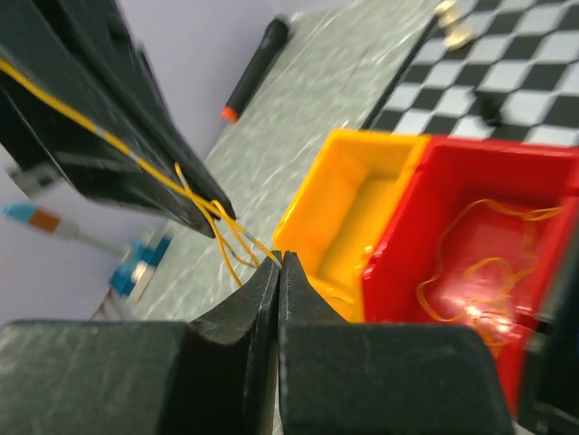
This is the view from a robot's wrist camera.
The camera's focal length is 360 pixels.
What's the distance from my viewpoint to the spot at (44, 52)?
A: 8 cm
B: 17 cm
C: 12 cm
Answer: C
What's the distance from my viewpoint to the spot at (485, 306)?
A: 15 cm
B: 29 cm
C: 8 cm
D: 57 cm
Answer: B
What's the distance from my viewpoint to the spot at (235, 94)?
A: 16 cm
B: 26 cm
C: 72 cm
D: 44 cm
Answer: C
What's the distance from my viewpoint to the spot at (487, 307)?
A: 29 cm
B: 63 cm
Answer: A
